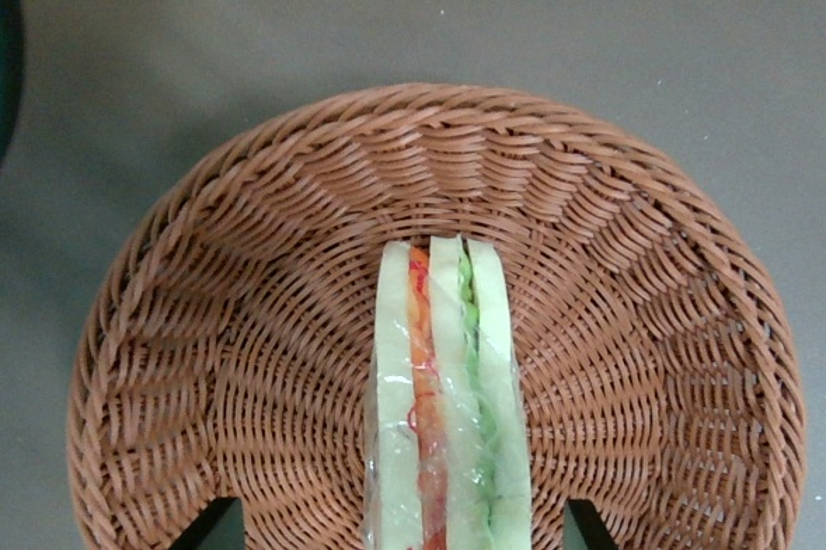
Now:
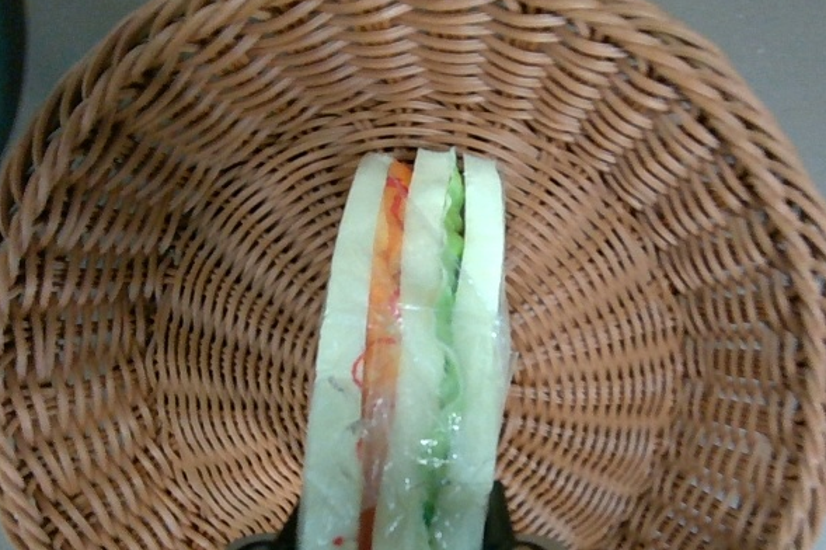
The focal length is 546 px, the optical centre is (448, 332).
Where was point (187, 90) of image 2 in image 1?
[246, 207]
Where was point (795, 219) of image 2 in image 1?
[741, 280]
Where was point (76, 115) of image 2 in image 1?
[165, 234]
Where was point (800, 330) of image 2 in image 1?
[755, 367]
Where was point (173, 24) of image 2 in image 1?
[239, 162]
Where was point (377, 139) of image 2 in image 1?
[397, 230]
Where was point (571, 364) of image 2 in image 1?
[570, 405]
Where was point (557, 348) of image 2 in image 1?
[557, 393]
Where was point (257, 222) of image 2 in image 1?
[299, 303]
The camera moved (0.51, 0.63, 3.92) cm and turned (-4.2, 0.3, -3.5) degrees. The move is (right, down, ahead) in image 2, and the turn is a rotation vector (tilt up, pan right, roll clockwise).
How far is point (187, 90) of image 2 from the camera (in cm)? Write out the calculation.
Match in image 1: (246, 207)
Lens distortion: small
Corrected for the turn = (246, 207) rotated by (4.2, -0.3, 3.5) degrees = (248, 151)
Disparity in x = 248 - 187 = 61 px
Pixels from centre = 248 - 448 = -200 px
Depth = (focal length * move right - pixels from centre * move ahead) / disparity = (546 * 0.51 - (-200) * 3.92) / 61 = (278.46 - (-784)) / 61 = 1062.46 / 61 = 17.4 cm
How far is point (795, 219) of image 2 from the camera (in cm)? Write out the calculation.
Match in image 1: (741, 280)
Lens distortion: small
Corrected for the turn = (741, 280) rotated by (4.2, -0.3, 3.5) degrees = (744, 258)
Disparity in x = 744 - 795 = -51 px
Pixels from centre = 744 - 448 = 296 px
Depth = (focal length * move right - pixels from centre * move ahead) / disparity = (546 * 0.51 - 296 * 3.92) / (-51) = (278.46 - 1160.32) / (-51) = -881.86 / (-51) = 17.3 cm
